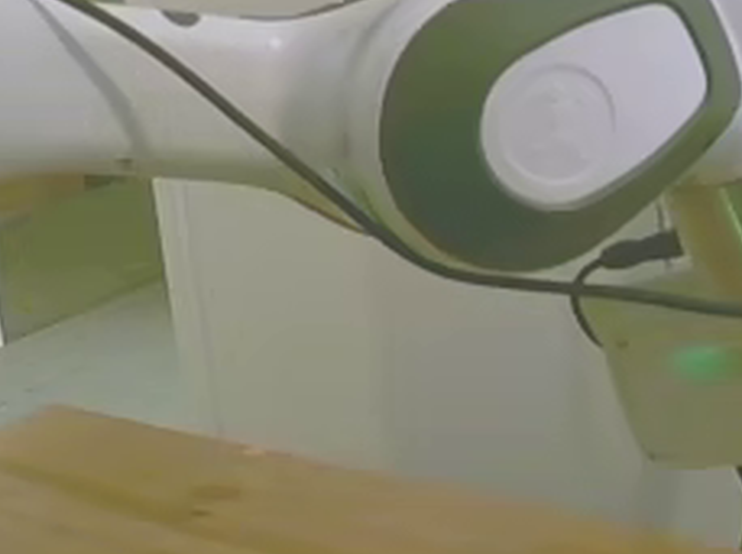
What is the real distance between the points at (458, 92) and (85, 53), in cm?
14.9
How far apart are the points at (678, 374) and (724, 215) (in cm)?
9.7
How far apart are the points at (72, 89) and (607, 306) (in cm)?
22.2
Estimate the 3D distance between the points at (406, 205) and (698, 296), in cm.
15.0
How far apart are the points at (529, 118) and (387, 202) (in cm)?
5.0
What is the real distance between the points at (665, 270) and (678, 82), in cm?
13.4
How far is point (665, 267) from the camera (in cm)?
48.3
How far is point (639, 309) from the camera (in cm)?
48.3
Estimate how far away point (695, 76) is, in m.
0.367
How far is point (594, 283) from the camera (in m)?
0.508
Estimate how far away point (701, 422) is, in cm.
49.1
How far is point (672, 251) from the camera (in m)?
0.475
